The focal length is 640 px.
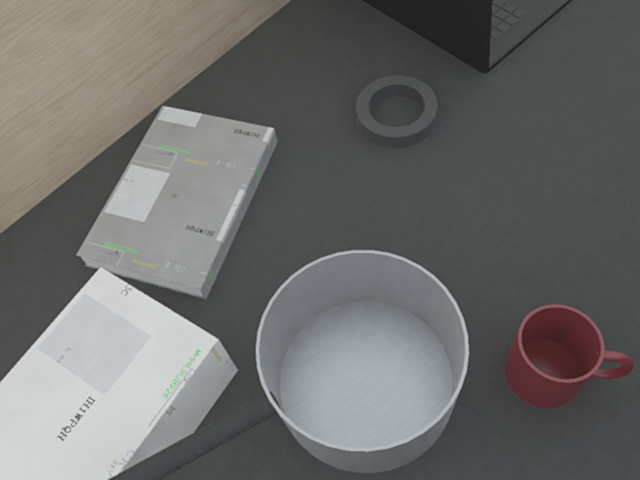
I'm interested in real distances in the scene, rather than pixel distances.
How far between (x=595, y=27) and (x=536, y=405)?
57.8cm

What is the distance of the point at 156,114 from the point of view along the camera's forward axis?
3.072 feet

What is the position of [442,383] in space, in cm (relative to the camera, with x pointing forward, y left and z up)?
(69.2, -13.2, -15.4)

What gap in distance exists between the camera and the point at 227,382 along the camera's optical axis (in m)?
0.716

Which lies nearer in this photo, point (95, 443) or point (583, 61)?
point (95, 443)

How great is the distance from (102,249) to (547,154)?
57.7 centimetres

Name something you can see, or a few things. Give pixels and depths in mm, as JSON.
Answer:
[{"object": "mug", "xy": [558, 355], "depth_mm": 695}, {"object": "pot", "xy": [347, 367], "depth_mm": 712}]

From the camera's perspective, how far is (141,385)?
0.628 meters

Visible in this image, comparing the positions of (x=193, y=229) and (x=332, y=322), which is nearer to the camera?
(x=332, y=322)

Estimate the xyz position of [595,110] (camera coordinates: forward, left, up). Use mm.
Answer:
(861, -369, 173)

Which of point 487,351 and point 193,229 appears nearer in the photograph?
point 487,351

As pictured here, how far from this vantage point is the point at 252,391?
71.3 cm

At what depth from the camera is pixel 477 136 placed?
85.9cm

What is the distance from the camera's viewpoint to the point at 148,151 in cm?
86.5

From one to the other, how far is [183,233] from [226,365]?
0.187m

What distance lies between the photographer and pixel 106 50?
81.9cm

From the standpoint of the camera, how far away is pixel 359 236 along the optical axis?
0.799m

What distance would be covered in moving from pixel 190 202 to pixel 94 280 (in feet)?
0.563
